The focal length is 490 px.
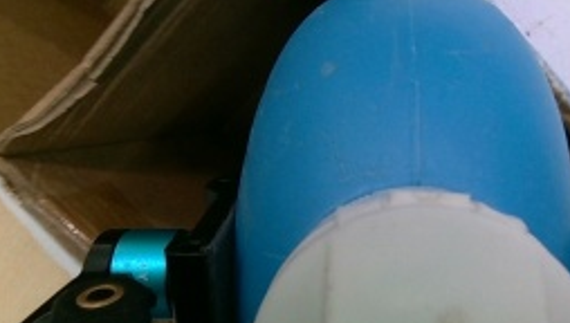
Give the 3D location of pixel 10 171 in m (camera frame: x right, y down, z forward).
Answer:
(-0.058, 0.002, 0.111)

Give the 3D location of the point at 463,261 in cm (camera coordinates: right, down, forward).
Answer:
(2.2, 1.2, 5.7)

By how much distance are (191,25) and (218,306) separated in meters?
0.079

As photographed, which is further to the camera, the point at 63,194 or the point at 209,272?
the point at 63,194

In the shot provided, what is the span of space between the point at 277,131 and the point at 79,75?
0.047 metres

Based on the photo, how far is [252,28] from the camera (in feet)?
0.568

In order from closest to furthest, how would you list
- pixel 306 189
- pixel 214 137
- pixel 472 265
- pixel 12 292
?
1. pixel 472 265
2. pixel 306 189
3. pixel 214 137
4. pixel 12 292

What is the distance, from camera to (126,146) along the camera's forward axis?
162mm

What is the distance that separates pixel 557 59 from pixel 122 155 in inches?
8.28

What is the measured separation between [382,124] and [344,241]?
2.3cm

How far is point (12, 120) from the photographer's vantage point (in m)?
0.129

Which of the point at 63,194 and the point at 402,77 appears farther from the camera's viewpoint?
the point at 63,194

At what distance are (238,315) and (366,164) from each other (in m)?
0.038

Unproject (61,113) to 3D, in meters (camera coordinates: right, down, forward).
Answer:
(-0.047, -0.010, 0.111)

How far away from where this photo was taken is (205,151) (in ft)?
0.728

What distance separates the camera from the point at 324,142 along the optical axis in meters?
0.079

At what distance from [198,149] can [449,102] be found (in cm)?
15.6

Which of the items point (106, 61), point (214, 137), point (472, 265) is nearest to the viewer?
point (472, 265)

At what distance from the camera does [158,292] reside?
84 mm

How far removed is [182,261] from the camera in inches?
3.15

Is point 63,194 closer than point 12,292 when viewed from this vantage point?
Yes

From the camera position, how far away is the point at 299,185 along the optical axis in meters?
0.079

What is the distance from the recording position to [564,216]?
0.077m
